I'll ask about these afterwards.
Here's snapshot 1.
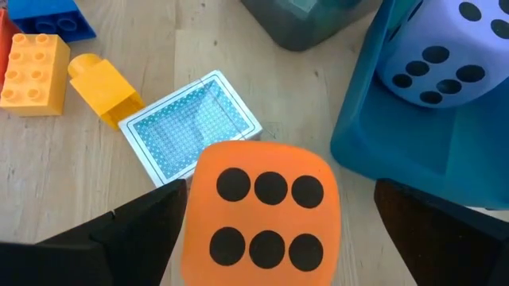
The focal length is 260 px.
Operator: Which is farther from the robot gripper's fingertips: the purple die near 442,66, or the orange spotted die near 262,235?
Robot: The purple die.
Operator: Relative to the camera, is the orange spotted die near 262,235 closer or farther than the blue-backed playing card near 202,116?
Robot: Closer.
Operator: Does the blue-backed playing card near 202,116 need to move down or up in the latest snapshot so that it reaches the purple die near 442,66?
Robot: Up.
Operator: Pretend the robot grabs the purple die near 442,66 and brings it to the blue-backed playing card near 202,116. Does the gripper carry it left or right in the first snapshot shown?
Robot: Left.
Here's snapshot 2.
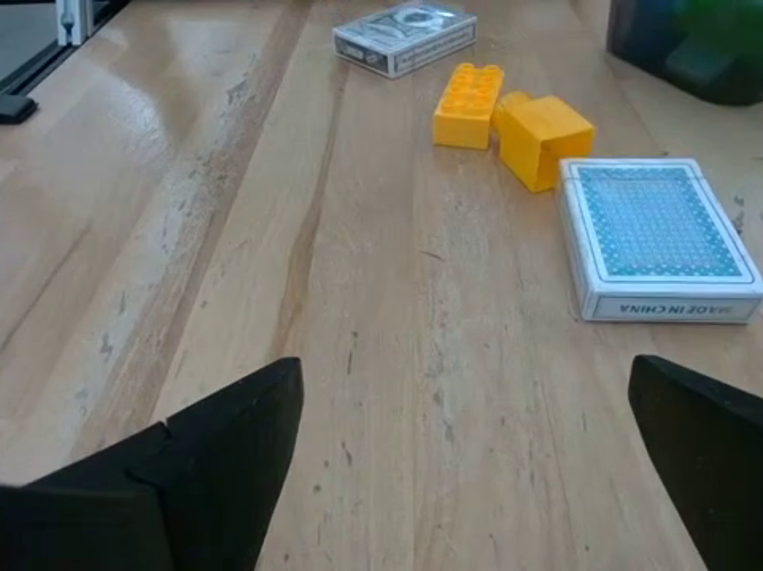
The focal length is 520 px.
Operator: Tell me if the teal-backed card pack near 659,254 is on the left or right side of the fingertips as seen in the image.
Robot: Right.
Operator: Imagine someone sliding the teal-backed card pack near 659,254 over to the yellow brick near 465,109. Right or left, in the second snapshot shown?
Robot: Left.
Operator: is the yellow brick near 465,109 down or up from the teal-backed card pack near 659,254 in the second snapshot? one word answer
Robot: Up.
